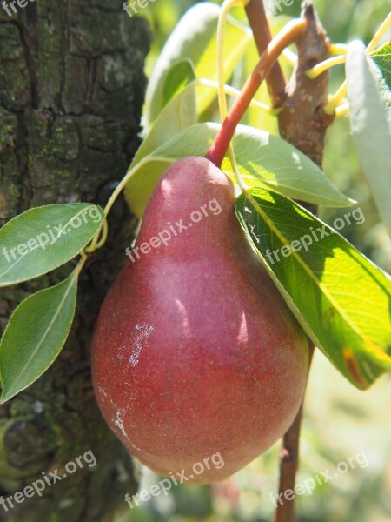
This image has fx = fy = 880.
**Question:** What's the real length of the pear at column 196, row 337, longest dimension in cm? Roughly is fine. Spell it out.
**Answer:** Ten centimetres.

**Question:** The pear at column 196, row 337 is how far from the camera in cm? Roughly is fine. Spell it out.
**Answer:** Twenty-six centimetres.

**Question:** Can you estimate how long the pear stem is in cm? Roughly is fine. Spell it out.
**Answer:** Five centimetres.

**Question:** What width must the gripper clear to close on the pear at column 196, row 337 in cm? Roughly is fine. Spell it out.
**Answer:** Six centimetres.

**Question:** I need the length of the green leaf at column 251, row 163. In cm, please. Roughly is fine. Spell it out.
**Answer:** Seven centimetres.

